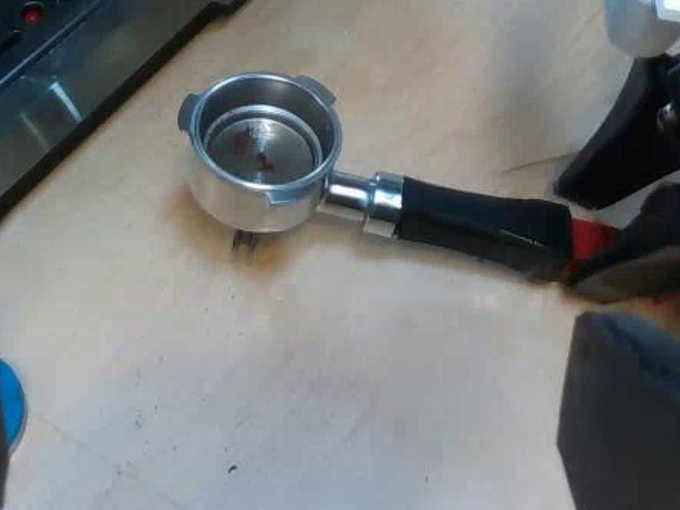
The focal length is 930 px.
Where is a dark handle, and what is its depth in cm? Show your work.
Pixel: (524, 236)
Endpoints: (401, 216), (572, 244)
Size in the image = sqrt((572 - 401)^2 + (244 - 216)^2) = 173 px
Actual size: about 6.9 cm
Depth = focal length * actual size / size in the image = 930 * 6.9 / 173 = 37.1 cm
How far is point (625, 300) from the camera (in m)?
0.382
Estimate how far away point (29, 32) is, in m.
0.403
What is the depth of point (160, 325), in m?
0.382
